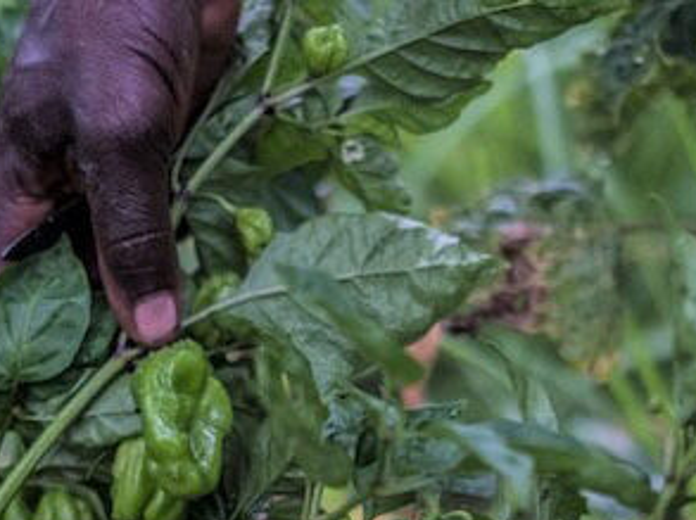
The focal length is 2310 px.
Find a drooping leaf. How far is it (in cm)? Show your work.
Location: (362, 286)
Opposite edges: (219, 309), (490, 260)
Apparent size = √((490 - 219)² + (309 - 260)²) = 275 px
Actual size ≈ 8.4 cm
Distance = focal length × actual size / apparent size = 2310 × 8.4 / 275 = 70.6 cm
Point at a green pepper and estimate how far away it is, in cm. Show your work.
Location: (184, 419)
Opposite edges: (172, 345), (193, 497)
Apparent size = √((193 - 172)² + (497 - 345)²) = 153 px
Actual size ≈ 4.6 cm
Distance = focal length × actual size / apparent size = 2310 × 4.6 / 153 = 69.5 cm
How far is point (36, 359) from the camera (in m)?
0.733
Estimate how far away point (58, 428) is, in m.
0.720
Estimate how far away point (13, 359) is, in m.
0.732
